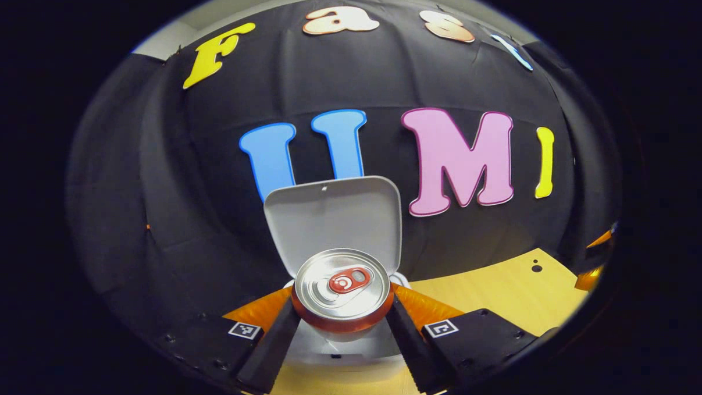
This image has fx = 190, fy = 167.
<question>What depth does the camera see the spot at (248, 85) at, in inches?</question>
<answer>15.0</answer>
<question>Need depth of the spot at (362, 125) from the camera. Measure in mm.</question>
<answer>422</answer>
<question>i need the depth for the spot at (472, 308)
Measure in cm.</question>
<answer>38.7</answer>
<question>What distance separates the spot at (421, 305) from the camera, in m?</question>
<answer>0.095</answer>
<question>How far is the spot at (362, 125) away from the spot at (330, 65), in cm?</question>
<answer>22.4</answer>
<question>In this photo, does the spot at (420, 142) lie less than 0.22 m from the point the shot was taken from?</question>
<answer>Nope</answer>
